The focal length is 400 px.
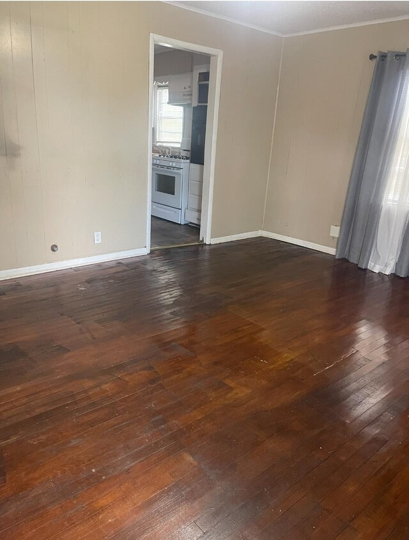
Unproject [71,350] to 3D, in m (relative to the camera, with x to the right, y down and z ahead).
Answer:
(-0.89, 0.54, 2.66)

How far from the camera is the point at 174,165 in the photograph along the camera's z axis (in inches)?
243

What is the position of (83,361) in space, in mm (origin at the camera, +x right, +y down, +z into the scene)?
(-773, 586, 2535)

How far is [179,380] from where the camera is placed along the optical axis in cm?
240

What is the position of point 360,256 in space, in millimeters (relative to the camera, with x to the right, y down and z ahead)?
(1857, -156, 4738)

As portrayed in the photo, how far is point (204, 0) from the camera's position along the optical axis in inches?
156

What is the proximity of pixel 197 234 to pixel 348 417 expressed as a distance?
4008mm

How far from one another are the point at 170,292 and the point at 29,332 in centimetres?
129

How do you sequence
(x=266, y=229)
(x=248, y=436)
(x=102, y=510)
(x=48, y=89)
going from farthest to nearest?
(x=266, y=229) → (x=48, y=89) → (x=248, y=436) → (x=102, y=510)

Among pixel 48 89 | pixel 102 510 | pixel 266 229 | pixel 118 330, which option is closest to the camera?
pixel 102 510

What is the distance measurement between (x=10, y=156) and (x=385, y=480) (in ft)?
11.9

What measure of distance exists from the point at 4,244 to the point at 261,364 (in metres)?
2.61

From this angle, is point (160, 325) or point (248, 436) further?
point (160, 325)

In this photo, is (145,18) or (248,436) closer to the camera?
(248,436)

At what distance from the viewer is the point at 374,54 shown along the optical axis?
14.4 ft

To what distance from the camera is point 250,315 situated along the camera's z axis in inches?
132

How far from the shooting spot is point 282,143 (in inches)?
218

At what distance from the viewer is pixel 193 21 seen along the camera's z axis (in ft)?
14.2

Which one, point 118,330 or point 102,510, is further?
point 118,330

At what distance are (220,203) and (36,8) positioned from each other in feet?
9.50

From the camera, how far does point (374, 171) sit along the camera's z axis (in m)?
4.46

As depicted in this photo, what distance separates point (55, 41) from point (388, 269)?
4.09 meters

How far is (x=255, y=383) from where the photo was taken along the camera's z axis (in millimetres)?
2416
